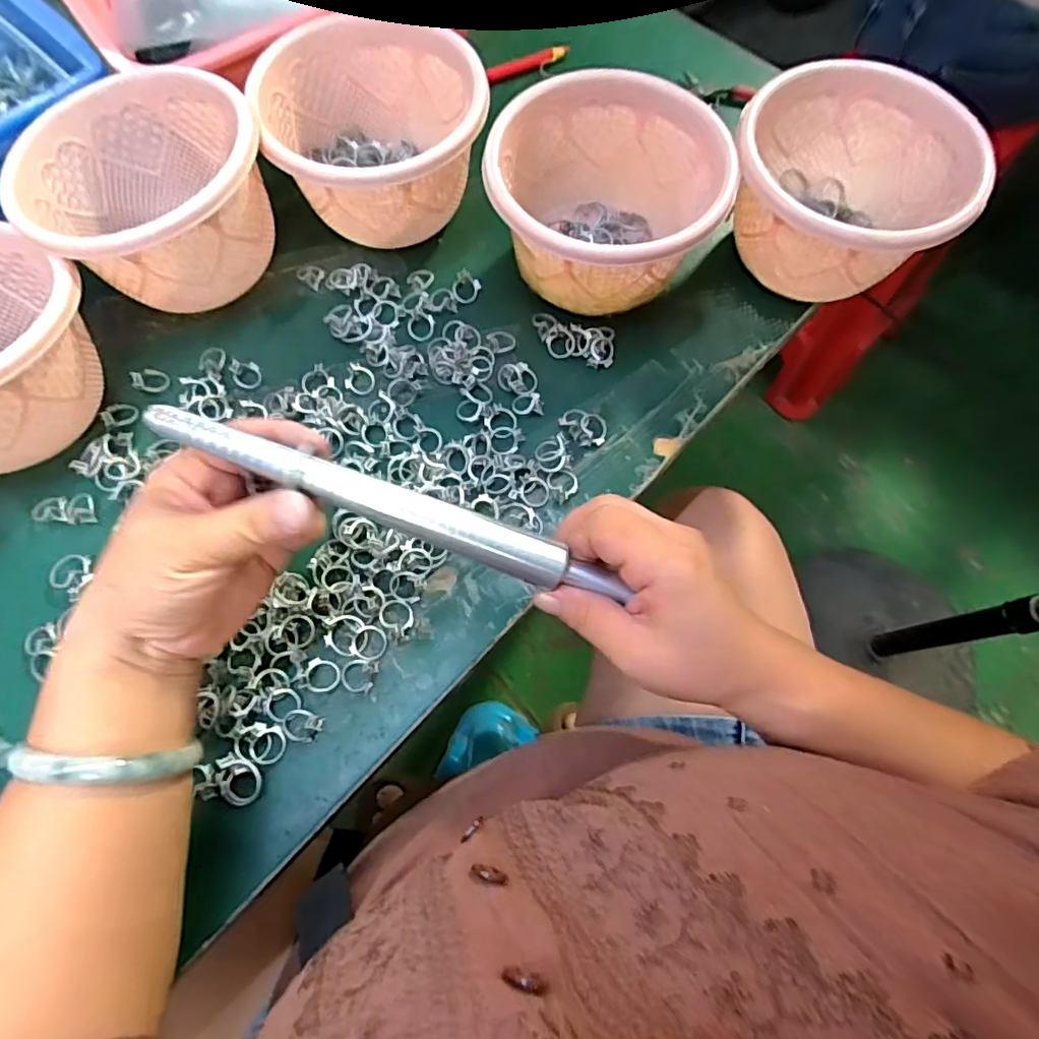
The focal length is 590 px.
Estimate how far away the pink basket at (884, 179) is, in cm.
39.1
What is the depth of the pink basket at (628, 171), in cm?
38.5
